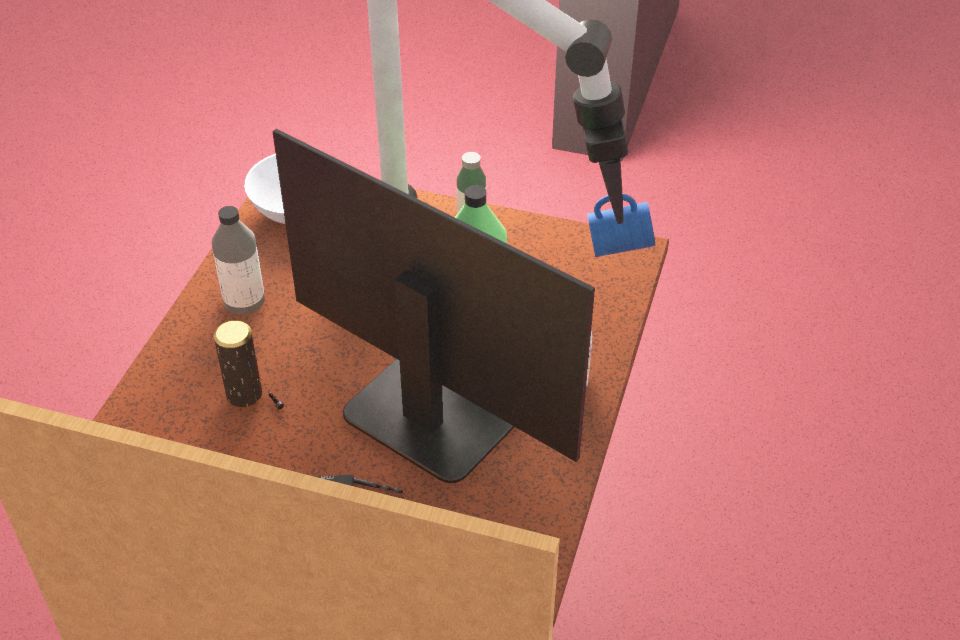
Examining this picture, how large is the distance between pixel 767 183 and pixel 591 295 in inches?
76.26

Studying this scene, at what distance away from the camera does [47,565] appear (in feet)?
5.727

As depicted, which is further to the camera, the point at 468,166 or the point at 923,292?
the point at 923,292

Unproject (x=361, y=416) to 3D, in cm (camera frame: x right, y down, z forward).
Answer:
(-17.2, 14.0, 181.9)

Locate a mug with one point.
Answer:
[622,233]

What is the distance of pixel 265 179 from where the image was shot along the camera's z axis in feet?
7.126

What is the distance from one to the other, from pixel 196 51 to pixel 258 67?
210mm

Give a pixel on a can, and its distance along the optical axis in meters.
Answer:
[238,363], 1.774 meters

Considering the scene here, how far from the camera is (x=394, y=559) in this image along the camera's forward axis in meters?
1.468

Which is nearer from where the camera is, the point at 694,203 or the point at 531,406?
the point at 531,406

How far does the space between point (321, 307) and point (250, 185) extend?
1.300 feet

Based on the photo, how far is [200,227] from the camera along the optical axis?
3.125 metres

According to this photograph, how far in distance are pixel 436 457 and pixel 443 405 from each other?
0.320ft

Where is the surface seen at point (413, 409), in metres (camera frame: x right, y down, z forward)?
(-0.095, 0.128, 1.790)

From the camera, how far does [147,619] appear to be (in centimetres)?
176.8

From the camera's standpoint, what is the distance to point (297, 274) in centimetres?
182.9

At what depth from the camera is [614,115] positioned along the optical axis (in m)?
1.757

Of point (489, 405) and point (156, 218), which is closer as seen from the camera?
point (489, 405)

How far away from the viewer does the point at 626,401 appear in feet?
8.912
